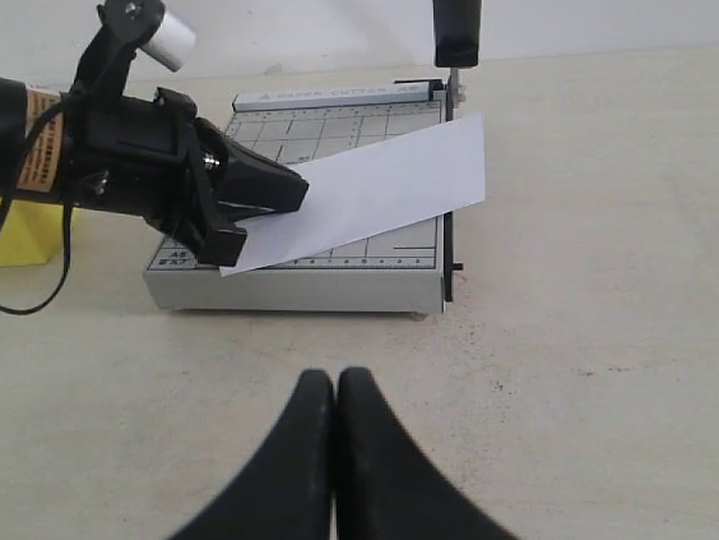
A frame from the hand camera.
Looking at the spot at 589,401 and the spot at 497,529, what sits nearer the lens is the spot at 497,529.
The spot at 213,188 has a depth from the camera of 329 millimetres.
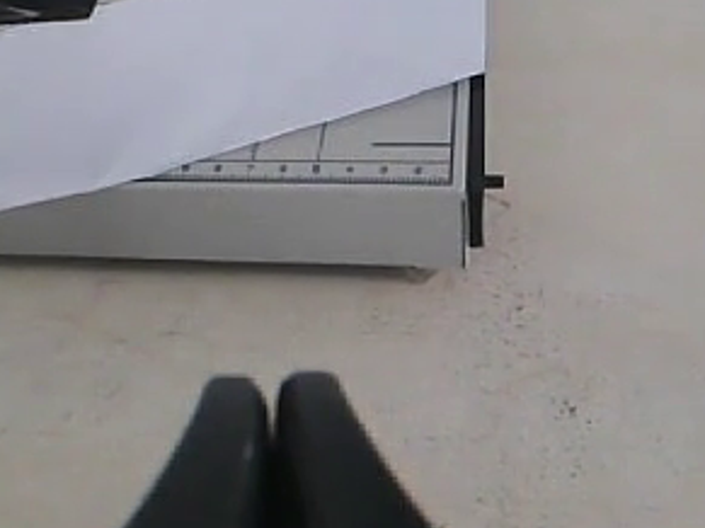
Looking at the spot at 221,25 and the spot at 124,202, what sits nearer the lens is the spot at 124,202.
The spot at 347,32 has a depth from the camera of 400 millimetres.
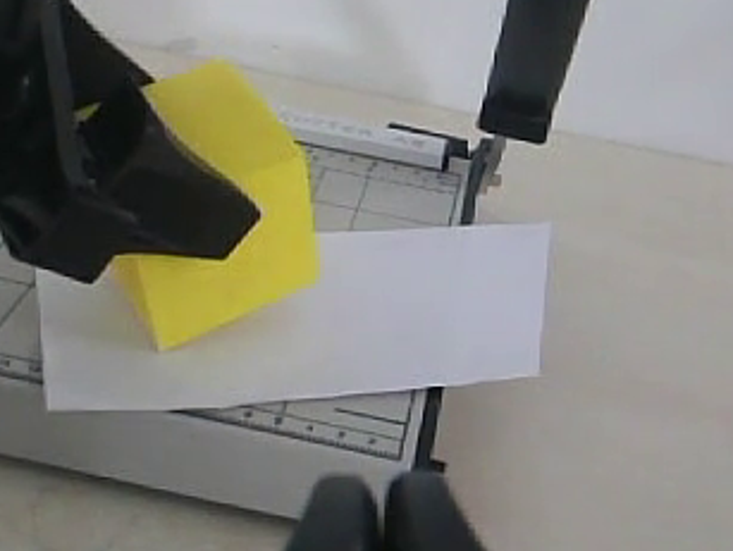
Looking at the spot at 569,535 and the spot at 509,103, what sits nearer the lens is the spot at 509,103.
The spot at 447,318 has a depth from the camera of 429 millimetres.
